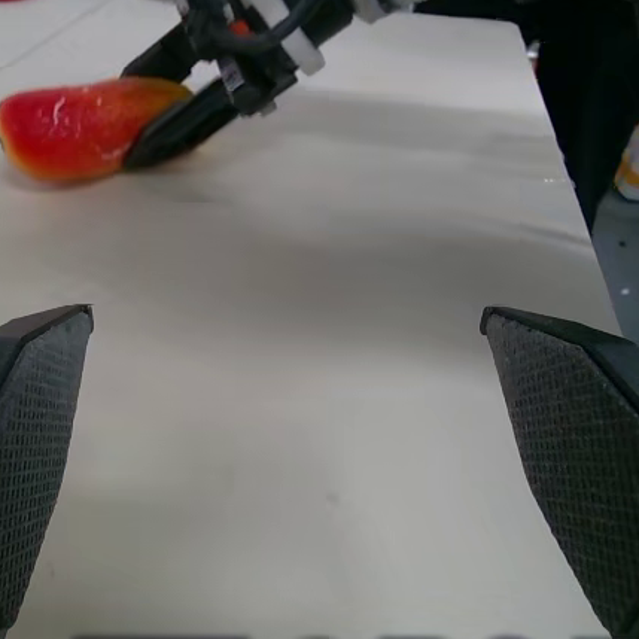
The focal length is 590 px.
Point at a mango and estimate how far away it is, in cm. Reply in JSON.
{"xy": [70, 133], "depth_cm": 28.2}
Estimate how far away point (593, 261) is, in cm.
27.9
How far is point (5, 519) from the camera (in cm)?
6.7
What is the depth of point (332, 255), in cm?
27.0
